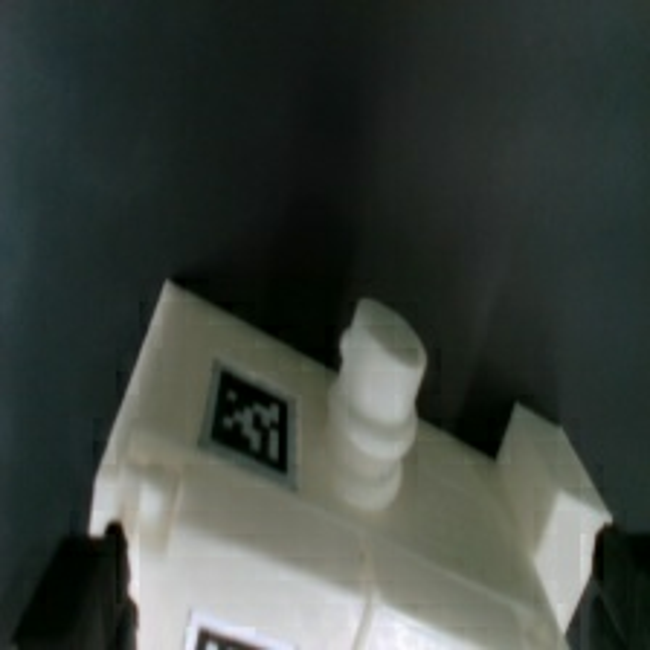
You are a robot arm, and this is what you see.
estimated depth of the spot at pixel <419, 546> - 11.9 cm
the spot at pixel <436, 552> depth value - 12.2 cm
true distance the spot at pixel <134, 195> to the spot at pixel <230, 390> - 4.5 cm
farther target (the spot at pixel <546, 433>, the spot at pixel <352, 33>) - the spot at pixel <546, 433>
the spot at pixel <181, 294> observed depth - 14.1 cm
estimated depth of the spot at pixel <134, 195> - 13.5 cm
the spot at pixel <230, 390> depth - 12.5 cm
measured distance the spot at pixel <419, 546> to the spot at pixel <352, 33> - 8.1 cm
